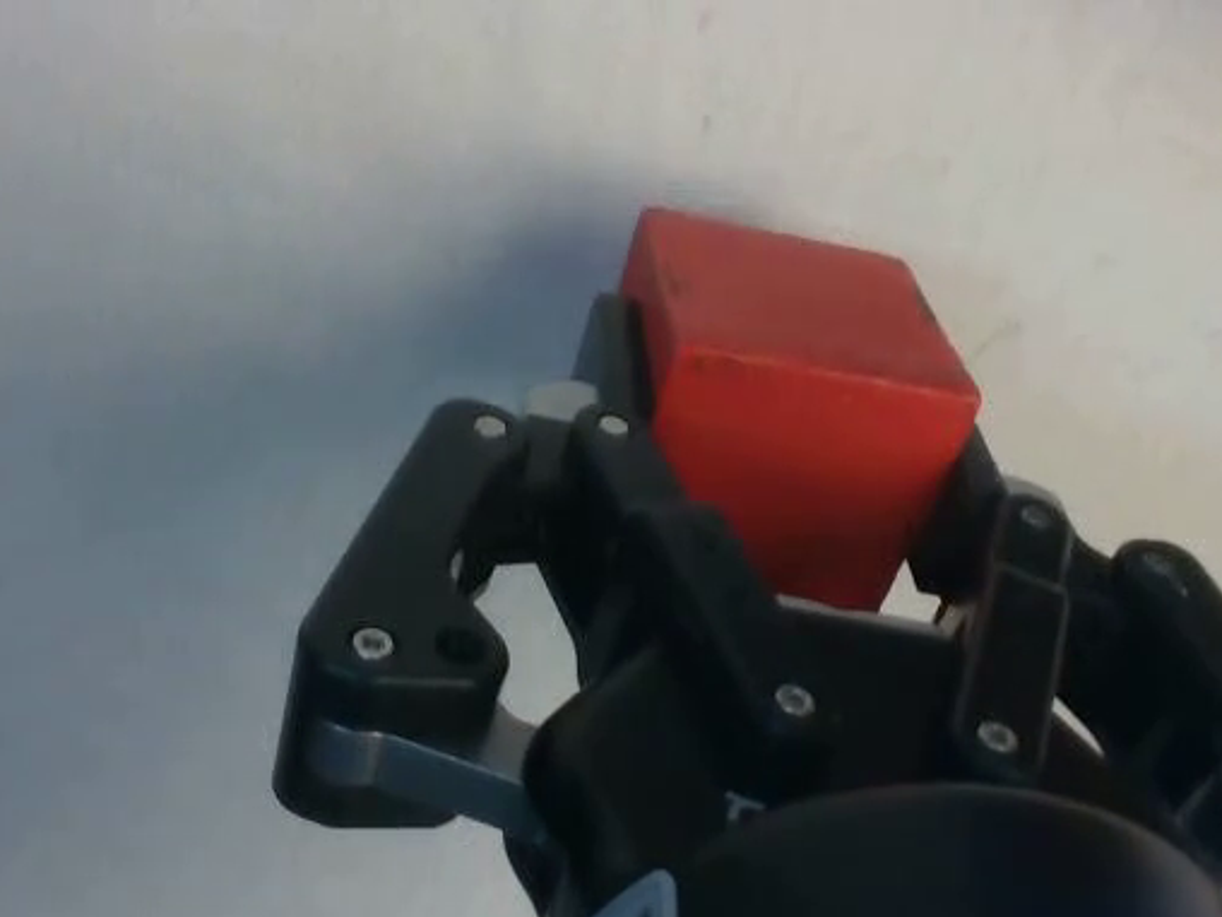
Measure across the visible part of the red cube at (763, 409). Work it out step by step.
Physical size: about 4.6 cm
Endpoints: (649, 385), (960, 451)
Apparent size = sqrt((960 - 649)^2 + (451 - 385)^2) = 318 px
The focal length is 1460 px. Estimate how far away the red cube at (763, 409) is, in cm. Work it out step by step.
Depth = focal length * physical size / apparent size = 1460 * 4.6 / 318 = 21.1 cm
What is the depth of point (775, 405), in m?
0.207
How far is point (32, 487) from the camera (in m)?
0.319
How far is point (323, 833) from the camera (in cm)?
39.8
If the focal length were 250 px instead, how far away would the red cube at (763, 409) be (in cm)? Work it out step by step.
Depth = focal length * physical size / apparent size = 250 * 4.6 / 318 = 3.6 cm
